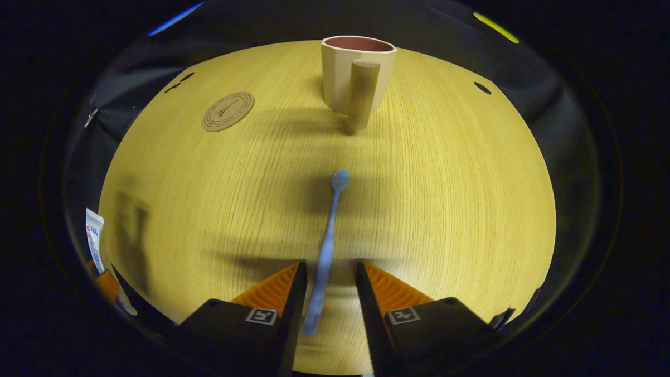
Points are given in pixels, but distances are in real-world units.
distance from the spot at column 472, row 208 to the spot at column 310, row 284 is roughly 19 centimeters
The spot at column 310, row 284 lies at roughly 14 centimeters from the camera.
Ranking the spot at column 472, row 208 and the spot at column 304, row 63 by depth, the farther comes out as the spot at column 304, row 63.
Taking depth into account, the spot at column 258, row 273 and the spot at column 304, row 63 are 37 centimeters apart.
The image puts the spot at column 258, row 273 at a depth of 14 centimeters.
